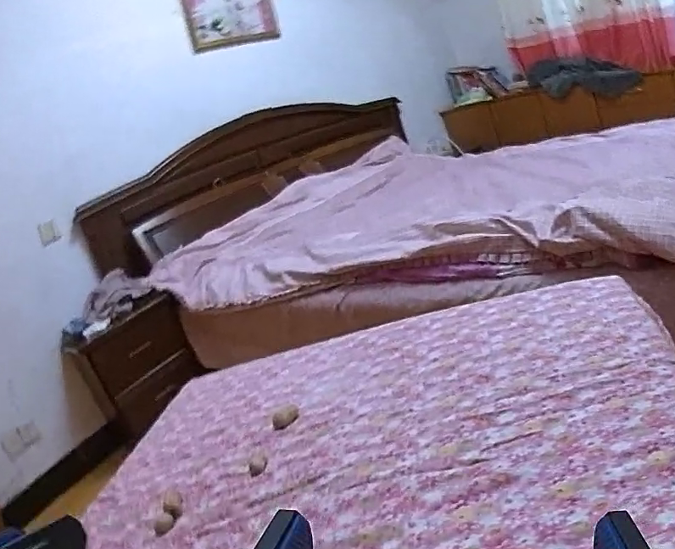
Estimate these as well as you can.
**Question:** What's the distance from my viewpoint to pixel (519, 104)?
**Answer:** About 3.25 m.

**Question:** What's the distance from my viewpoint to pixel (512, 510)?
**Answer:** About 0.26 m.

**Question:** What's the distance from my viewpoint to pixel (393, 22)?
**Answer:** About 3.44 m.

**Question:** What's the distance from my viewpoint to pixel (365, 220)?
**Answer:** About 1.79 m.

